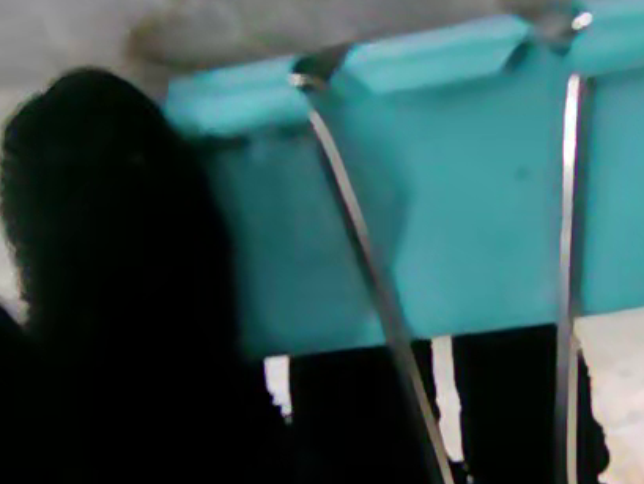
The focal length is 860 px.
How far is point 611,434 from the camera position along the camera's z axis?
10.28 inches

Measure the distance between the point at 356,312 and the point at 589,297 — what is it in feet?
0.07

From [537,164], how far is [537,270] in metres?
0.01

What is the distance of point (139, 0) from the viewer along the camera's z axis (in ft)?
0.26

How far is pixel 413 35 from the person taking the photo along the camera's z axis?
77mm

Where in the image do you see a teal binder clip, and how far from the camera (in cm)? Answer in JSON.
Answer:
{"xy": [496, 175], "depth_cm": 7.7}

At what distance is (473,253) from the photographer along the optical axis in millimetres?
80

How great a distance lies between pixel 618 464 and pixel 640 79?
27.0 cm

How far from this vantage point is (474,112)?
0.246 ft

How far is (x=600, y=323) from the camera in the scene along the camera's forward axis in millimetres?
169

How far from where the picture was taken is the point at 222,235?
3.26 inches

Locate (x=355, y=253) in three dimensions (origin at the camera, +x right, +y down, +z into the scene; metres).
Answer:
(0.004, 0.001, 0.082)

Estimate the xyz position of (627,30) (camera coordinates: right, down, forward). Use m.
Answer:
(0.026, -0.018, 0.069)

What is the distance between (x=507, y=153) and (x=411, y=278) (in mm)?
15

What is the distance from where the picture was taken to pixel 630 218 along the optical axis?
0.07m
